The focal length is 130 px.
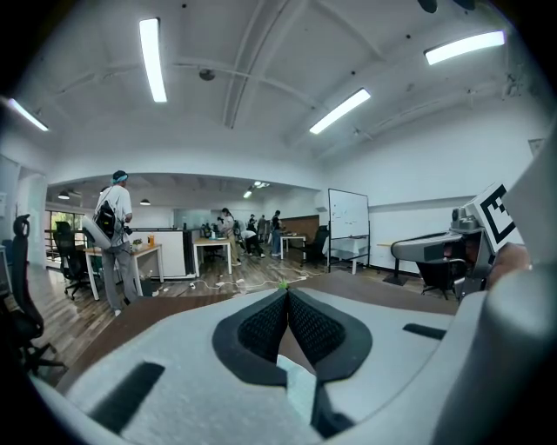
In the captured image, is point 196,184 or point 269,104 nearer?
point 269,104

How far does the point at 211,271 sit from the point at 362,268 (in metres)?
3.55

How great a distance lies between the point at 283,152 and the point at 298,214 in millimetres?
2510

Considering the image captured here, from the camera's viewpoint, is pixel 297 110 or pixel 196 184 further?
pixel 196 184

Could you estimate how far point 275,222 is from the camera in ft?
14.22

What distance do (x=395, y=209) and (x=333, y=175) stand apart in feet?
6.25

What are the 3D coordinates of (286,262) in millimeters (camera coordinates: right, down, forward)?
(82, 1133, 3610)

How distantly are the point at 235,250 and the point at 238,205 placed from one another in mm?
2717

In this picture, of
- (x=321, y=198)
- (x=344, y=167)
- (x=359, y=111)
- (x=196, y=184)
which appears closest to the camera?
(x=359, y=111)

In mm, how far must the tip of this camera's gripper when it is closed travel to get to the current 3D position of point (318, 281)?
694

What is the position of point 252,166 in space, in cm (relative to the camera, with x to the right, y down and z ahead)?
(-71.3, -130.0, 285.2)

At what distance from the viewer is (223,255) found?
4298 millimetres

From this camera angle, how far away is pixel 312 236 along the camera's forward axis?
14.709 ft

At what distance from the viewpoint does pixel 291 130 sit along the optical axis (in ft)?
9.48

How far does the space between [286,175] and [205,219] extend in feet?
13.32

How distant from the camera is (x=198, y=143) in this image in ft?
7.45

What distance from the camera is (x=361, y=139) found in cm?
258.5

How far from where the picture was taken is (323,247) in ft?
10.73

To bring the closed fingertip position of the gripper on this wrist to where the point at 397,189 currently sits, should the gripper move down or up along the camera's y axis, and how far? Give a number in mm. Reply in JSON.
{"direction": "up", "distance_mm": 716}

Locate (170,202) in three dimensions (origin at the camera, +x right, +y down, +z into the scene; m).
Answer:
(-4.727, -0.828, 4.456)

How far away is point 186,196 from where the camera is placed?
4811mm

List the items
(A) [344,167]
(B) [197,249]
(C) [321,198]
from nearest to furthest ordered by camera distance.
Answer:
(B) [197,249], (A) [344,167], (C) [321,198]

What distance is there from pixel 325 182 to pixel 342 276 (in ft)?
11.54

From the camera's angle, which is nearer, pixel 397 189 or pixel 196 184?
pixel 397 189

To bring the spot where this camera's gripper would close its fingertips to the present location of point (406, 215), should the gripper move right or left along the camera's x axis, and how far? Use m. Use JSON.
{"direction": "right", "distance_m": 2.404}

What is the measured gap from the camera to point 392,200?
7.350 feet

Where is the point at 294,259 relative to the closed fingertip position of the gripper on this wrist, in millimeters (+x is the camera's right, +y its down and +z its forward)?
(320, 1071, 3820)
